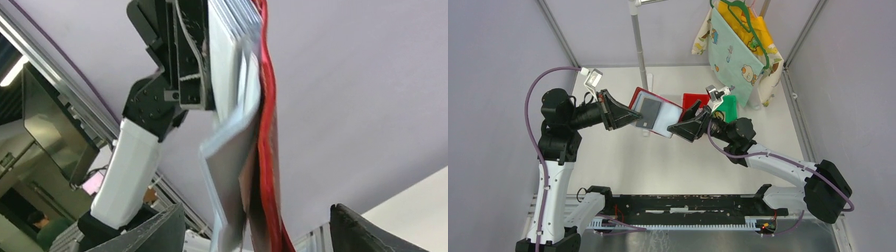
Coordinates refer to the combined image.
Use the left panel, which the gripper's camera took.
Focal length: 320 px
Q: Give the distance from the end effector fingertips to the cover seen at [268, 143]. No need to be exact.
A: 0.05 m
